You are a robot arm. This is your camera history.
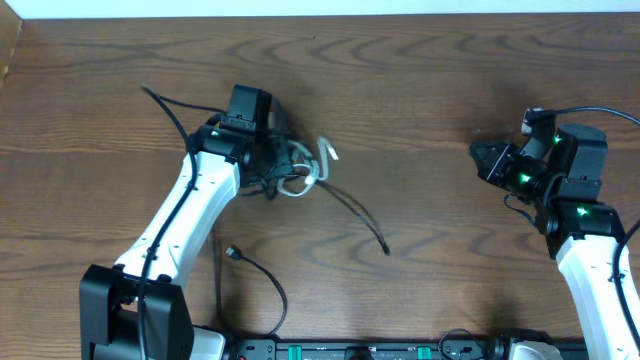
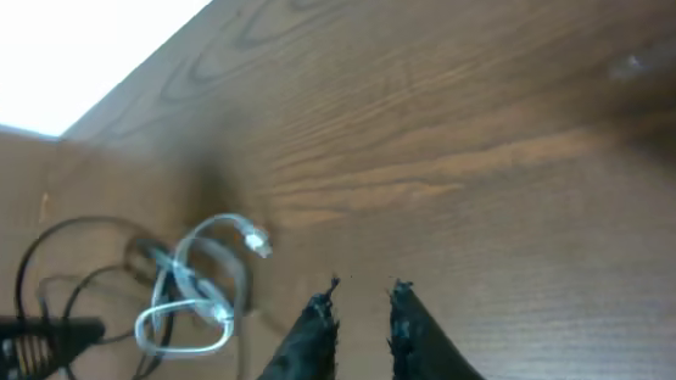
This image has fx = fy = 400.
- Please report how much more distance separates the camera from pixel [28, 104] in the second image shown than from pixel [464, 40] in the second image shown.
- about 19.5 inches
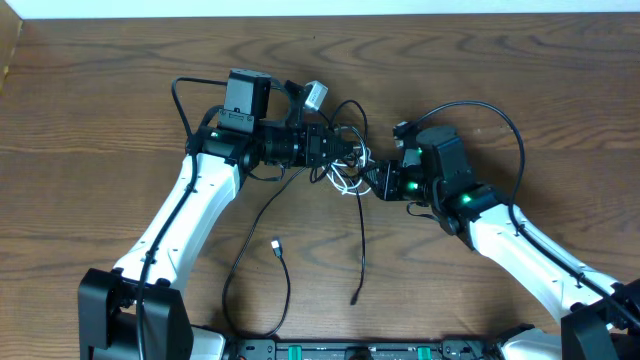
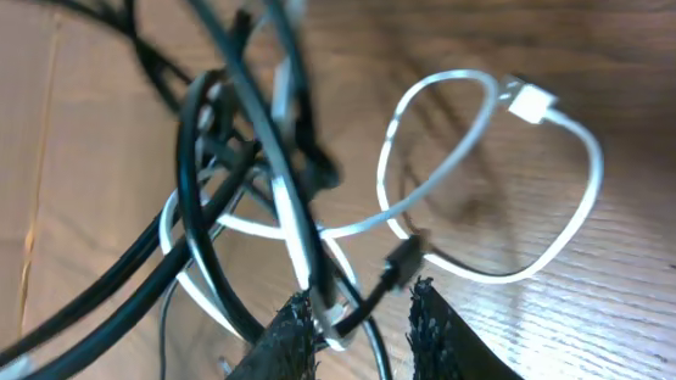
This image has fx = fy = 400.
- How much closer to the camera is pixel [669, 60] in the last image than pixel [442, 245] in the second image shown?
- 4.9 inches
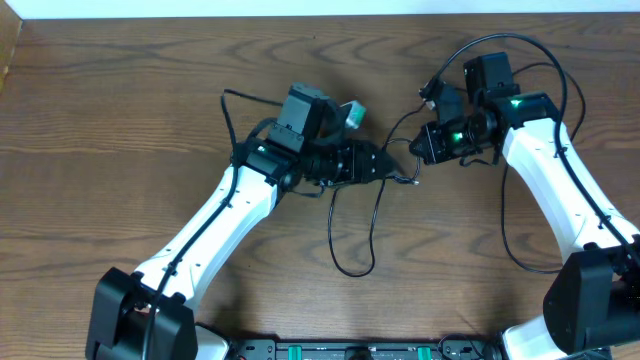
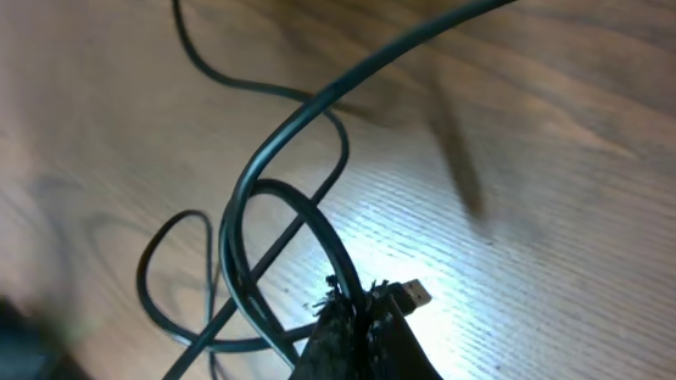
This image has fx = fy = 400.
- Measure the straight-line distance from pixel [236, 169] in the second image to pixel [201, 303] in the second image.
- about 6.0 inches
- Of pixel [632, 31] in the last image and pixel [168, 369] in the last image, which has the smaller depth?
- pixel [632, 31] in the last image
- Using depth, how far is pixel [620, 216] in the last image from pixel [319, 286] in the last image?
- about 7.0 inches
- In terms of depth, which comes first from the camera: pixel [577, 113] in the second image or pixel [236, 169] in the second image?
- pixel [577, 113] in the second image
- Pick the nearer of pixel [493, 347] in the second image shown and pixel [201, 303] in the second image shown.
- pixel [493, 347] in the second image shown
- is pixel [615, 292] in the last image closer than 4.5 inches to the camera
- no
